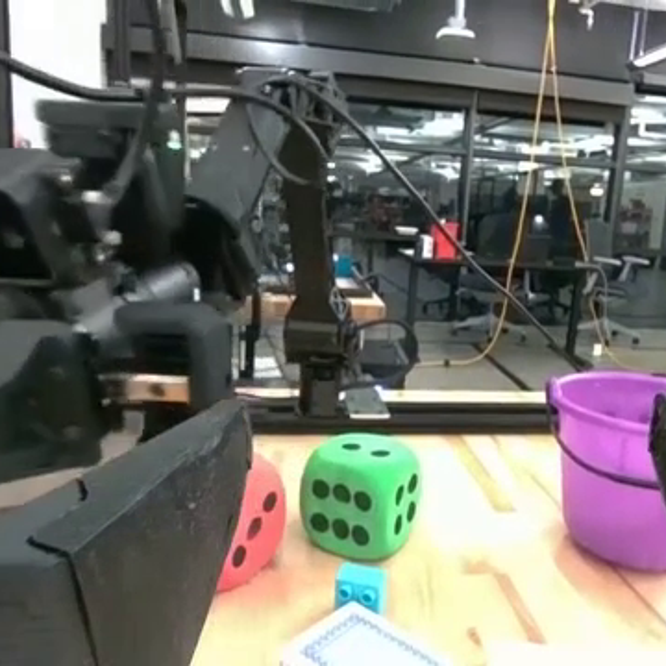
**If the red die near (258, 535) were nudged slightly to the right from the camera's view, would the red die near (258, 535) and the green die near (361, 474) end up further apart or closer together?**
closer together

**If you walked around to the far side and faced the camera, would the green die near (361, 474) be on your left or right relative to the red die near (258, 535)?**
left

